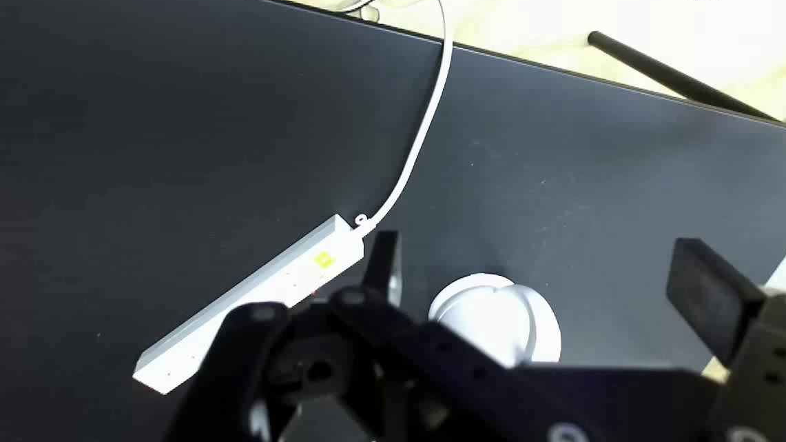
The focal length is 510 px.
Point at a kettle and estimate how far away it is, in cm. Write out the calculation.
Position in the image: (485, 322)
Edge pixels: (449, 284), (561, 354)
Size in the image = sqrt((561 - 449)**2 + (354 - 284)**2) = 132 px
Actual size ~ 17.4 cm
Depth = focal length * actual size / size in the image = 510 * 17.4 / 132 = 67.2 cm
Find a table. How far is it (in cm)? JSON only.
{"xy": [586, 172], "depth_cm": 63.9}
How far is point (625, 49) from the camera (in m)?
1.393
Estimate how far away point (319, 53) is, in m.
0.507
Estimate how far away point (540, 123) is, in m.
0.592
